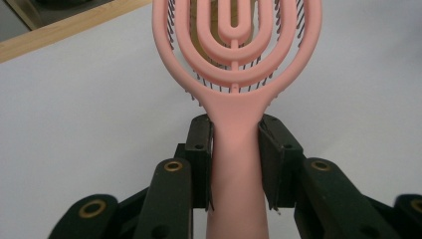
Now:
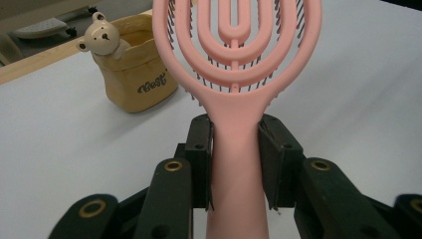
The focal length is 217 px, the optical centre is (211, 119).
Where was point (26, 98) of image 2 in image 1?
[99, 49]
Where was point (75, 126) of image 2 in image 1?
[155, 77]
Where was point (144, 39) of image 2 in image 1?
out of view
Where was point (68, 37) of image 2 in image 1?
[84, 0]
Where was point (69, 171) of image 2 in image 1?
[160, 116]
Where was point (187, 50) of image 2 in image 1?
moved
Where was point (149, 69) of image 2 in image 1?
hidden
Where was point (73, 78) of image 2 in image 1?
[140, 32]
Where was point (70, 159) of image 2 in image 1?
[158, 106]
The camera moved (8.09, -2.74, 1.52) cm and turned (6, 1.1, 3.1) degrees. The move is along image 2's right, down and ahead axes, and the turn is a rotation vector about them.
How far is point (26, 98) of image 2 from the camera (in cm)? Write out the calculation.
Match in image 1: (99, 49)
Lens distortion: small
Without the rotation = (99, 49) rotated by (-6, -1.1, -3.1) degrees = (94, 79)
Parallax in x = 94 − 26 = 68 px
Pixels from centre = 94 − 211 = -117 px
Depth = (focal length × move right − pixels from centre × move ahead) / parallax = (217 × 8.09 − (-117) × 1.52) / 68 = (1755.53 − (-177.84)) / 68 = 1933.37 / 68 = 28.4 cm
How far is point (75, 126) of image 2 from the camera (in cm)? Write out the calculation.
Match in image 1: (155, 77)
Lens distortion: small
Without the rotation = (155, 77) rotated by (-6, -1.1, -3.1) degrees = (150, 103)
Parallax in x = 150 − 75 = 75 px
Pixels from centre = 150 − 211 = -61 px
Depth = (focal length × move right − pixels from centre × move ahead) / parallax = (217 × 8.09 − (-61) × 1.52) / 75 = (1755.53 − (-92.72)) / 75 = 1848.25 / 75 = 24.6 cm
